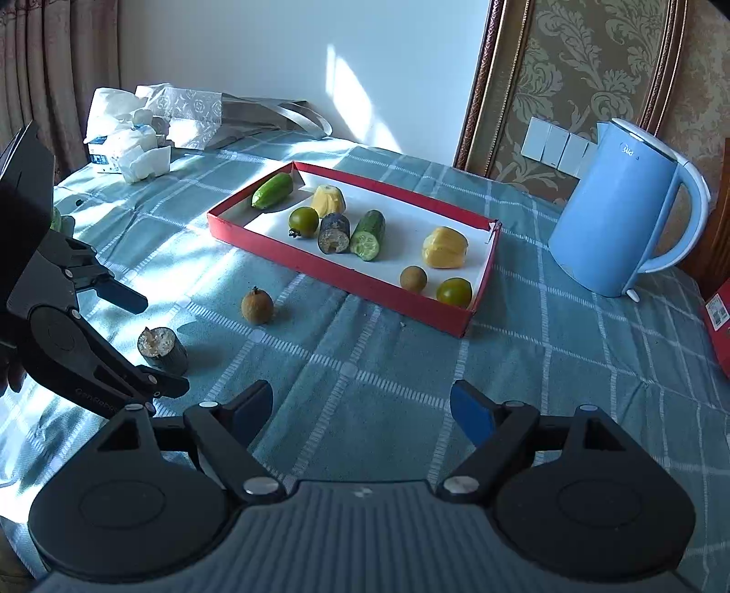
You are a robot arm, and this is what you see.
In a horizontally flipped copy of this photo, which side would the cucumber located at column 368, row 233 be on compared with the small brown fruit located at column 257, row 305, right or left? Left.
With the origin at the light-blue plastic kettle located at column 609, row 227 and x increasing to the left in the image, is the small brown fruit located at column 257, row 305's x coordinate negative or positive? Positive.
Claim one: the light-blue plastic kettle located at column 609, row 227 sits left of the cucumber located at column 368, row 233. Claim two: the light-blue plastic kettle located at column 609, row 227 sits right of the cucumber located at column 368, row 233. Which claim is false, the first claim or the second claim? The first claim.
